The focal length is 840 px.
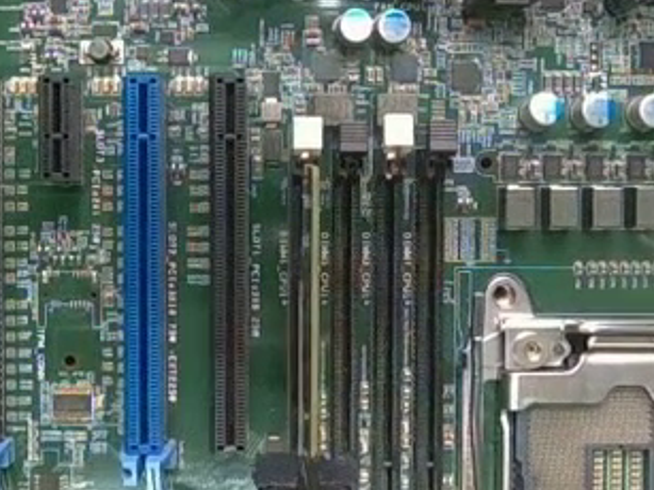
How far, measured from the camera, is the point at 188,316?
0.688 feet

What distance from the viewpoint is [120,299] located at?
208mm

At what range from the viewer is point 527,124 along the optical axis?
0.211 metres

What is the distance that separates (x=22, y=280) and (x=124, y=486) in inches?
2.30

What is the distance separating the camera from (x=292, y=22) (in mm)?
207

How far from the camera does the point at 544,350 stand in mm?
211

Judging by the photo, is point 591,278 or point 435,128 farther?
point 591,278

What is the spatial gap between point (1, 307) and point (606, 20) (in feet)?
0.551

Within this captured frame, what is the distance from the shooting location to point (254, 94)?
8.17 inches

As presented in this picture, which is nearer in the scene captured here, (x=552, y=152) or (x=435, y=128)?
(x=435, y=128)

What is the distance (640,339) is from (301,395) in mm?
85

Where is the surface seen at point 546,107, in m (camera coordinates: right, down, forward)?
(0.052, -0.033, 0.205)

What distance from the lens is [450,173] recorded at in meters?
0.212

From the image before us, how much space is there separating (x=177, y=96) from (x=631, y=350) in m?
0.128

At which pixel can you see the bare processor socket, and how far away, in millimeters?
[612, 467], 218 millimeters

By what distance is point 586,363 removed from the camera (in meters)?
0.213

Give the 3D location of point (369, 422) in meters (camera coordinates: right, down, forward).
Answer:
(0.010, 0.044, 0.213)
